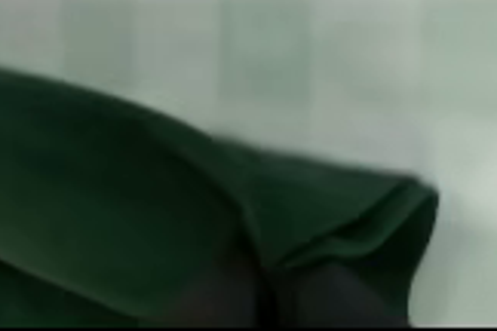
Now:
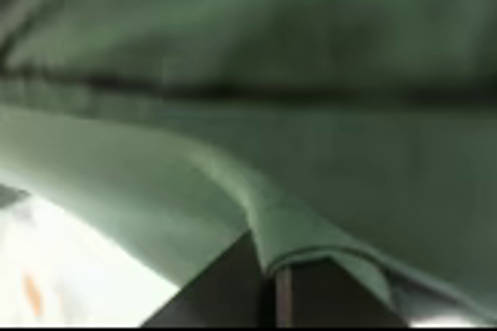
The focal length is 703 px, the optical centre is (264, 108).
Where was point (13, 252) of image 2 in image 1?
out of view
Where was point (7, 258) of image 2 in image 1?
out of view
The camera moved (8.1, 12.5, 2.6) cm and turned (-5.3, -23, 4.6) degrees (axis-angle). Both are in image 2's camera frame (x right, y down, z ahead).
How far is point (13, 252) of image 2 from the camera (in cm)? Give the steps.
Match in image 1: out of view, so can't triangulate
Depth ≈ 62.7 cm
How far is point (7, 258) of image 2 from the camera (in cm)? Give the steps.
Match in image 1: out of view, so can't triangulate
Depth ≈ 64.7 cm
